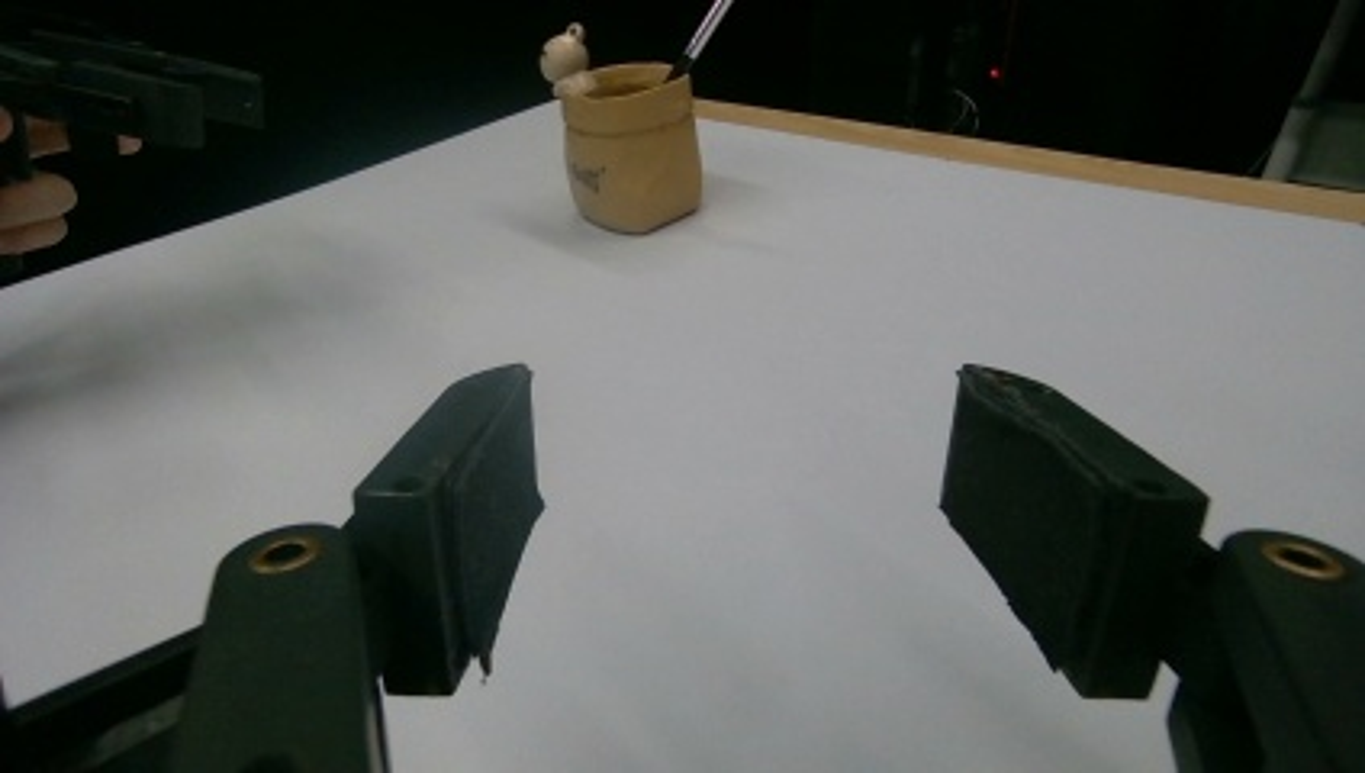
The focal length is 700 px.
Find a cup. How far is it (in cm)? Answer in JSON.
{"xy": [632, 152], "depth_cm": 37.4}
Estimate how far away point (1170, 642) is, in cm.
6.9
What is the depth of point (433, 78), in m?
0.74
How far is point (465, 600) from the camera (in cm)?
7.3
